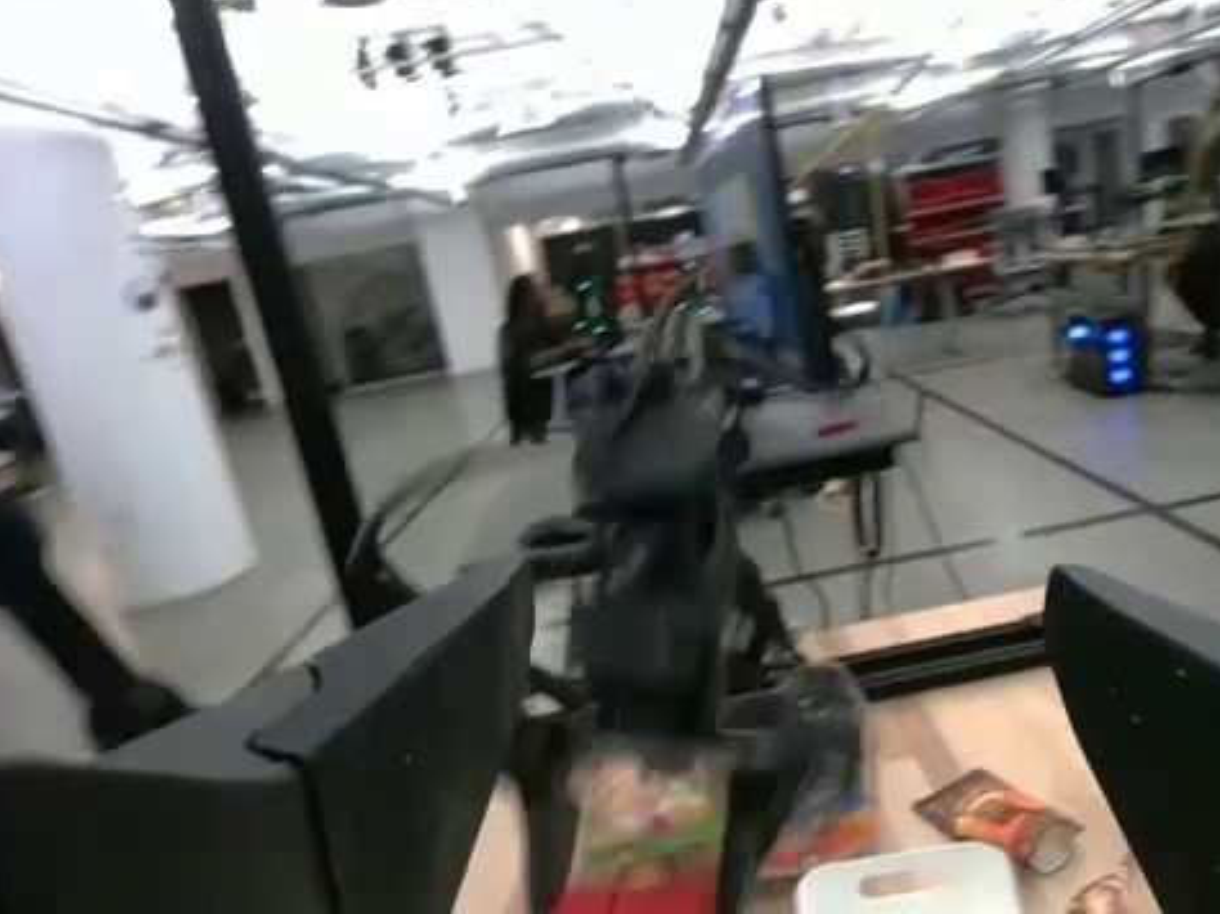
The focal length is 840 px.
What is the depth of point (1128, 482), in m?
3.650
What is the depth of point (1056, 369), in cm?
564.5
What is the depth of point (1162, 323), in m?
5.086
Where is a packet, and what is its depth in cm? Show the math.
Position in the image: (976, 809)
Edges: (941, 791), (1068, 854)
Apparent span = sqrt((1068 - 941)**2 + (854 - 791)**2) = 142 px
Actual span ~ 11.3 cm
Depth = focal length * actual span / apparent span = 840 * 11.3 / 142 = 66.8 cm
